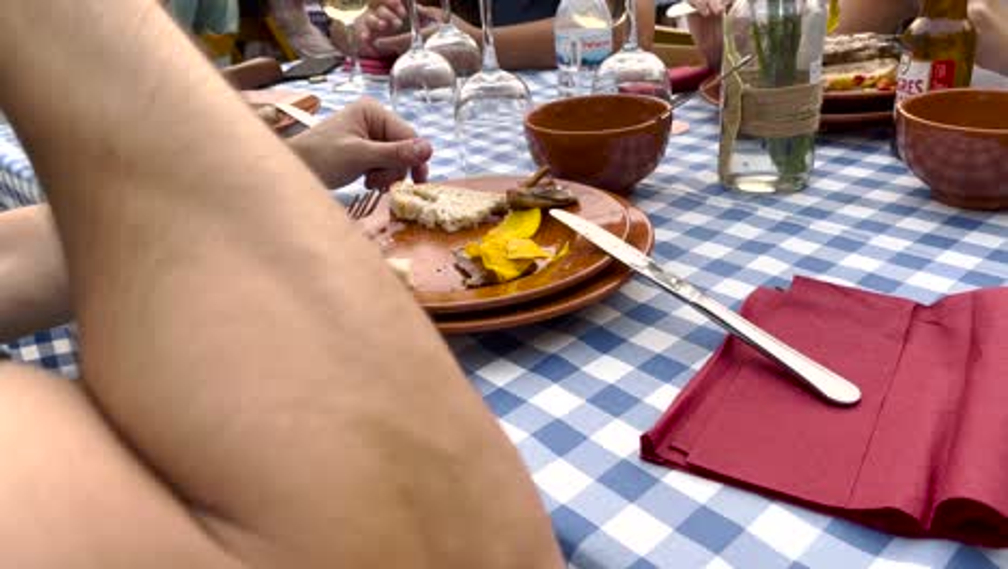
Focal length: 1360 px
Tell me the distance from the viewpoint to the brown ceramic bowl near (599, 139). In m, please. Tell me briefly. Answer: In camera coordinates, the brown ceramic bowl near (599, 139) has a depth of 1.4 m.
